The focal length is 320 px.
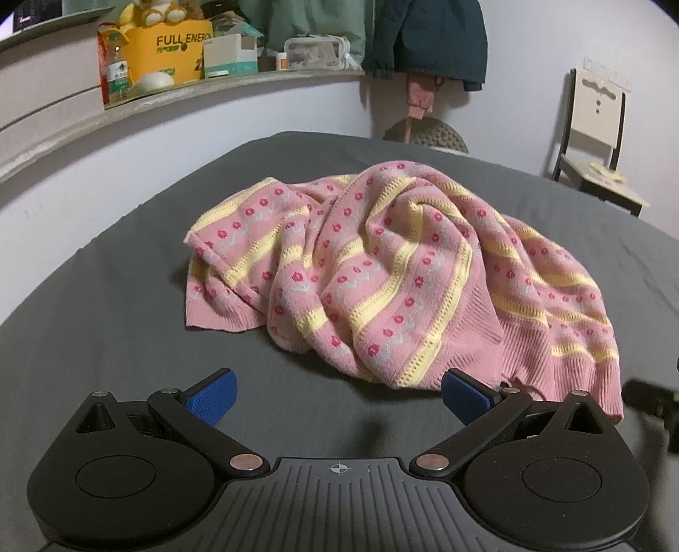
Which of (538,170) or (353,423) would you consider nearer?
(353,423)

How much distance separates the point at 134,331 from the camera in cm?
21.1

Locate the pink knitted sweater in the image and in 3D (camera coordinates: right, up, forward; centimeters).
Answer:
(382,272), at (3.2, 1.2, 23.2)

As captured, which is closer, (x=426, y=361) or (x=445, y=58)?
(x=426, y=361)

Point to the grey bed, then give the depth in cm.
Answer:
(127, 331), 21.0 cm

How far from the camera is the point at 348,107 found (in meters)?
1.193

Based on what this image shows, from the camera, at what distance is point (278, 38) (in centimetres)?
108.5

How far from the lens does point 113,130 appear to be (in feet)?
1.043

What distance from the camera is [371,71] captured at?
114.7cm

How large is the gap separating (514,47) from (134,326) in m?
1.914

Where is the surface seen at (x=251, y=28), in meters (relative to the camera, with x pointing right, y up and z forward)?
(-0.308, 0.920, 0.808)

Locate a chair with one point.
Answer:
(599, 136)

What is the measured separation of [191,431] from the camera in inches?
2.71

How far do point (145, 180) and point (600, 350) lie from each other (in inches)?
23.94

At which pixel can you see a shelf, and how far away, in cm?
(169, 91), 37.9 cm

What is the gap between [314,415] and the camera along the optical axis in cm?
17.5

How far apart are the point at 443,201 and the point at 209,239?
0.636 feet

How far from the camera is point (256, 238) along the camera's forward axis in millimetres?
251

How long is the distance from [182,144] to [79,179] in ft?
0.693

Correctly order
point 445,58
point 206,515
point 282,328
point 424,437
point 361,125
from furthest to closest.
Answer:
point 361,125 > point 445,58 > point 282,328 > point 424,437 > point 206,515

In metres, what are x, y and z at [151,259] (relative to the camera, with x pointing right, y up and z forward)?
(-0.191, 0.030, 0.282)
